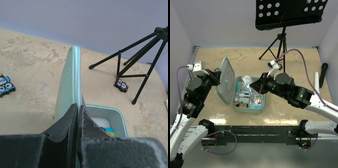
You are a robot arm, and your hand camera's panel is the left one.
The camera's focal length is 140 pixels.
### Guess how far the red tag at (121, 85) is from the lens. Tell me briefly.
Maybe 65.1 cm.

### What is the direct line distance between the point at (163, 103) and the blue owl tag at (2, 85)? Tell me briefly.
Approximately 78.1 cm.

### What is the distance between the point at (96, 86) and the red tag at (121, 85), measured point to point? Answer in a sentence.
I'd say 13.0 cm.

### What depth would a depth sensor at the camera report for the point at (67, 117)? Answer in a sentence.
I'd estimate 10.3 cm.

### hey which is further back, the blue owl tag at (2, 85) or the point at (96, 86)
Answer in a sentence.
That's the point at (96, 86).

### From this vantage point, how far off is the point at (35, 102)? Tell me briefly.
44.9 cm or so.

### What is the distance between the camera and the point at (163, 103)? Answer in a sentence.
It's roughly 75.4 cm from the lens.

